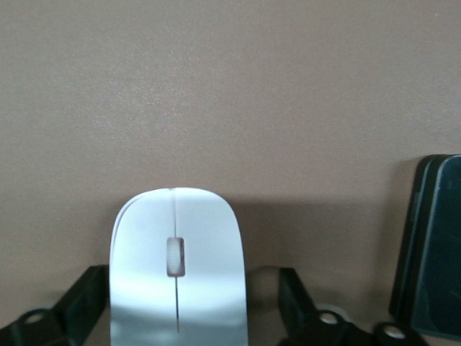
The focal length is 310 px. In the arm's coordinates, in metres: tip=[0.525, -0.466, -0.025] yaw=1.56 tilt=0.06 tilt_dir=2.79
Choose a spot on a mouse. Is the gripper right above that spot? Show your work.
Mouse: at (178, 280)
Going straight down, the gripper lands at: (192, 275)
Offset right in the image ≈ -0.004 m
Offset up in the image ≈ 0.013 m
Image right, in the arm's axes = (cos(yaw), sin(yaw)) = (cos(1.56), sin(1.56)) = (0.011, 1.000)
Image up, in the arm's axes = (-sin(yaw), cos(yaw)) = (-1.000, 0.011)
Move = offset right · image right + offset up · image up = -0.004 · (0.011, 1.000) + 0.013 · (-1.000, 0.011) = (-0.013, -0.004) m
Target = tip + move = (0.525, -0.466) + (-0.013, -0.004) = (0.512, -0.470) m
Length of the move = √((-0.013)² + (-0.004)²) = 0.014 m
Lined up (within 0.02 m)? 0.014 < 0.02, so yes
